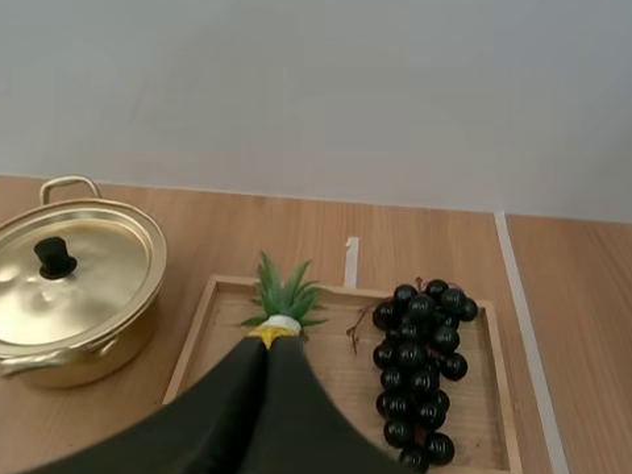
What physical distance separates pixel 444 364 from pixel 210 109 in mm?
341

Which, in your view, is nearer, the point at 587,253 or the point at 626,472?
the point at 626,472

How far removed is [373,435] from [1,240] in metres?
0.35

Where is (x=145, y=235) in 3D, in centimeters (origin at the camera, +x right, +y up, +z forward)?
(-14.8, 0.2, 45.1)

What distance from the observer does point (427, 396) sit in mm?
366

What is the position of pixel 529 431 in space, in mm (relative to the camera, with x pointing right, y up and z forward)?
(167, -152, 398)

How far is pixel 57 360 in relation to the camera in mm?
344

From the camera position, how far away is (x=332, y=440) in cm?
6.9

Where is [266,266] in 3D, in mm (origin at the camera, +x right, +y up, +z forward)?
(-41, -24, 427)

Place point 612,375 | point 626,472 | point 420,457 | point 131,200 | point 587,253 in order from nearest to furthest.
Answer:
1. point 420,457
2. point 626,472
3. point 612,375
4. point 587,253
5. point 131,200

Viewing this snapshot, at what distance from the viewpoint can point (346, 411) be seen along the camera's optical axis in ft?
1.32

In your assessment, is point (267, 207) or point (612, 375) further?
point (267, 207)

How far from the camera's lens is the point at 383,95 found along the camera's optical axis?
1.634 feet

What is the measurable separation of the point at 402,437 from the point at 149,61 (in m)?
0.41

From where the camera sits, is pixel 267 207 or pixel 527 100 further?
pixel 267 207

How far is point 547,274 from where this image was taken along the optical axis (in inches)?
20.26

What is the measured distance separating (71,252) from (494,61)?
408 millimetres

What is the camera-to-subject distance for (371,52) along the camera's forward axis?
1.535 feet

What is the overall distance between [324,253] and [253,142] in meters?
0.14

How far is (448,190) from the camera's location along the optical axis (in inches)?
22.42

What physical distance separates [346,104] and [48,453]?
39.3cm

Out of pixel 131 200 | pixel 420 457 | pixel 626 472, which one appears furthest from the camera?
pixel 131 200

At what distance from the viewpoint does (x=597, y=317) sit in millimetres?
475
